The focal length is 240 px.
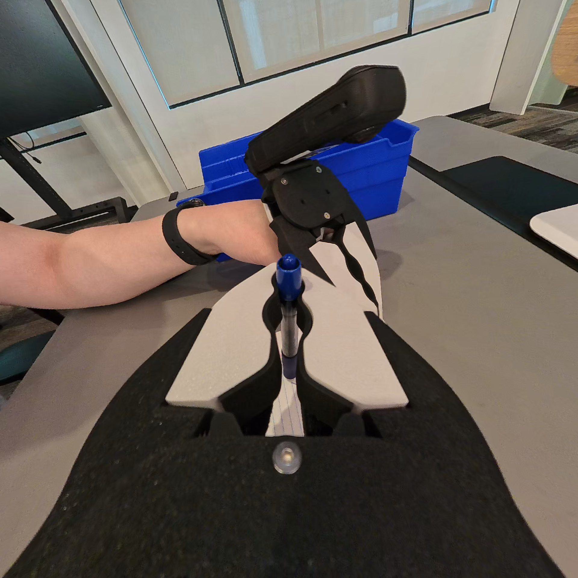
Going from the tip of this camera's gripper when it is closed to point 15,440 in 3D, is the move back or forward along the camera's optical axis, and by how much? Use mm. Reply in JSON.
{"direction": "forward", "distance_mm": 82}

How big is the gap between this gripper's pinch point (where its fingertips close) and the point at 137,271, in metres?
0.219

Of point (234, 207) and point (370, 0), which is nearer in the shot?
point (234, 207)

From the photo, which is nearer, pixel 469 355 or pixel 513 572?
pixel 513 572

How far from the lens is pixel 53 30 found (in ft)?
3.219

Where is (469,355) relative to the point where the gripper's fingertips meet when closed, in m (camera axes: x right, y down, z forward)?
(0.140, 0.062, 0.045)

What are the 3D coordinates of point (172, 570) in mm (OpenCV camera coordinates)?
(-17, 42, 36)

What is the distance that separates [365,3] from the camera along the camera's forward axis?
2010 mm

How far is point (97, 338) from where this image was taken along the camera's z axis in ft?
0.976

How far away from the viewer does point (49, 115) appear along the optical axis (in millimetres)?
1137

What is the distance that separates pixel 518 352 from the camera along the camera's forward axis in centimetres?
18.1

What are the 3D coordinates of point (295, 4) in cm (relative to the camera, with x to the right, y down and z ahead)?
(5.0, -229.0, 194.9)

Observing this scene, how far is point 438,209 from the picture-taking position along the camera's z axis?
0.326 metres

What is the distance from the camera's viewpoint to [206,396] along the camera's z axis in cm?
6.3

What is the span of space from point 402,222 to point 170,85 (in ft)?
9.077

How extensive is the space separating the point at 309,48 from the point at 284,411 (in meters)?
2.954

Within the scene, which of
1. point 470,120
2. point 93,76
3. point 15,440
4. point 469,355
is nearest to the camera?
point 469,355

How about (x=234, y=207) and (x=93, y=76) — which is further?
(x=93, y=76)

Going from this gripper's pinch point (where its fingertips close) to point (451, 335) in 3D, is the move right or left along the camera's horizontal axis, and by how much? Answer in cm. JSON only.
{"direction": "right", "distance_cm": 13.6}

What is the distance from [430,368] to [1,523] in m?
0.313

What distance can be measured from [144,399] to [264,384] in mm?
31

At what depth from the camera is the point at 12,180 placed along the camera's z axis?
2.278m

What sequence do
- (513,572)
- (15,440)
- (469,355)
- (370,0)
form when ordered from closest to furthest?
(513,572)
(469,355)
(15,440)
(370,0)

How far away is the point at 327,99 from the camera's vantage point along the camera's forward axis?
0.427ft

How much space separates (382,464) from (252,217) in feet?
0.656

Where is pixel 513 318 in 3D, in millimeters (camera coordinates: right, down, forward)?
(184, 25, 199)
